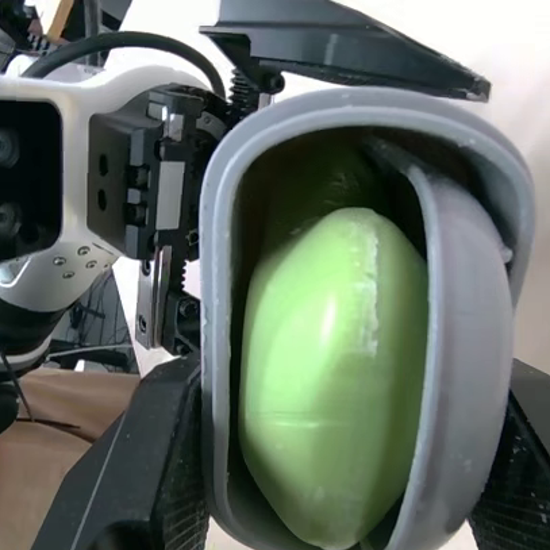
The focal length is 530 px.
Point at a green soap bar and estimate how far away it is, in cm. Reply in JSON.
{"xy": [337, 307], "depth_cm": 5.9}
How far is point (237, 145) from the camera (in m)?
0.064
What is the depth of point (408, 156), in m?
0.068
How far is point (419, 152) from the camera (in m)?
0.069
